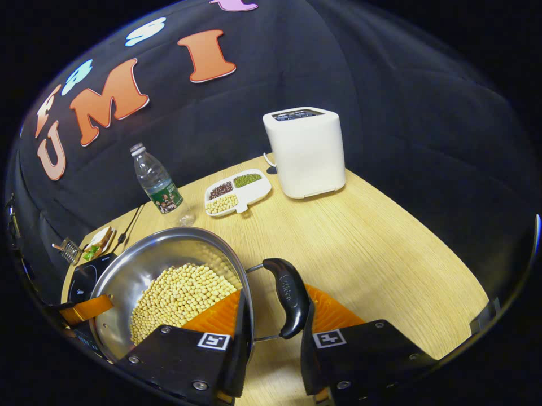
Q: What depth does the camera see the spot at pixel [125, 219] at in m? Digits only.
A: 0.522
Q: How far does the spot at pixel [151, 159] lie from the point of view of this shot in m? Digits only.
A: 0.287
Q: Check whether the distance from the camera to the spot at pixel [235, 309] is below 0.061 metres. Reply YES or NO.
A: NO
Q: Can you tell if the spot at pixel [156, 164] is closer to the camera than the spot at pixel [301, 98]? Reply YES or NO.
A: YES
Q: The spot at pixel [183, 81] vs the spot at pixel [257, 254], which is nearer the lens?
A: spot at pixel [257, 254]
